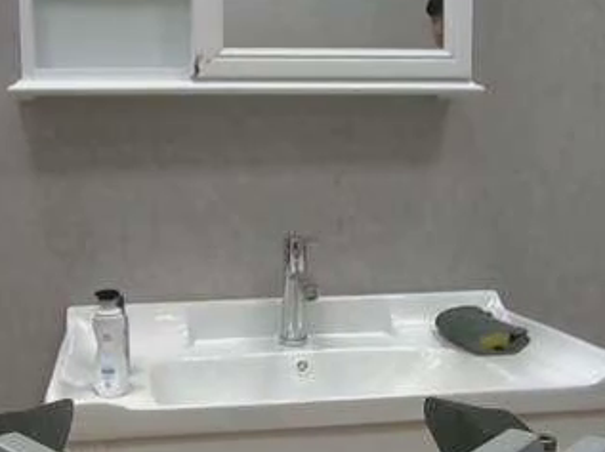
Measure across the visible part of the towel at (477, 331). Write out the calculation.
Real size ≈ 14.6 cm
Endpoints: (439, 314), (517, 350)
Size in the image = √((517 - 439)² + (350 - 314)²) = 86 px
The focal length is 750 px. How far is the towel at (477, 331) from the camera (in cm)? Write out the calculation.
Depth = focal length × real size / size in the image = 750 × 14.6 / 86 = 127.3 cm
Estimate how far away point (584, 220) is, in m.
1.48
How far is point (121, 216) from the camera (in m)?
1.35
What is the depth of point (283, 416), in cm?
93.4
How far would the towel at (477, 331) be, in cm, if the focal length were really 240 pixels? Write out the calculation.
Depth = focal length × real size / size in the image = 240 × 14.6 / 86 = 40.7 cm
